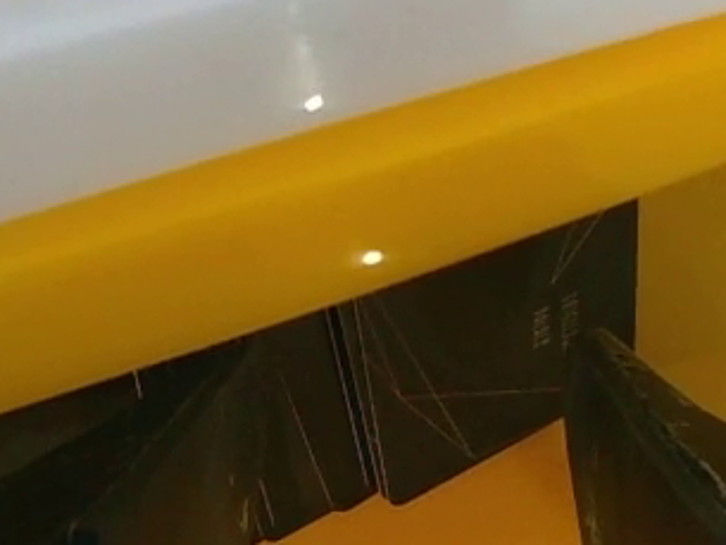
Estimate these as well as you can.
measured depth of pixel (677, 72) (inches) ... 3.4
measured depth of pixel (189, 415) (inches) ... 4.2
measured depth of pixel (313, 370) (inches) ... 6.2
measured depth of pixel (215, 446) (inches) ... 4.6
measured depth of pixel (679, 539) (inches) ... 3.3
